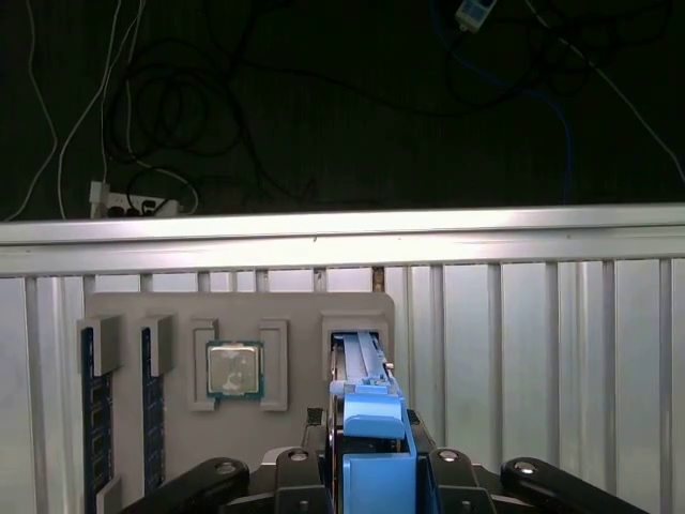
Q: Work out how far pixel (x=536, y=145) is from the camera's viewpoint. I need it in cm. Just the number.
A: 112.2
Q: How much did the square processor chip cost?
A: The photo doesn't show what the chip cost, so I can't tell.
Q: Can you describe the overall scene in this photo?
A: A robot gripper with black fingers and a bright blue part reaches over a grey fixture that holds a processor chip and two blue circuit boards. The fixture sits on a ribbed silver metal surface. Beyond the metal edge is a dark area with loose cables and a white power strip.
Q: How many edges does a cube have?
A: A cube has 12 edges.
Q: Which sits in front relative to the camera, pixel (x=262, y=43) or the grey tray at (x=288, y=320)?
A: grey tray at (x=288, y=320)
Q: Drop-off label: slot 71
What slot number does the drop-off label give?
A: Slot 71
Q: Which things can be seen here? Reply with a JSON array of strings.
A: ["processor chip", "blue circuit boards", "grey fixture", "black gripper fingers", "blue part", "ribbed metal surface", "cables", "white power strip"]
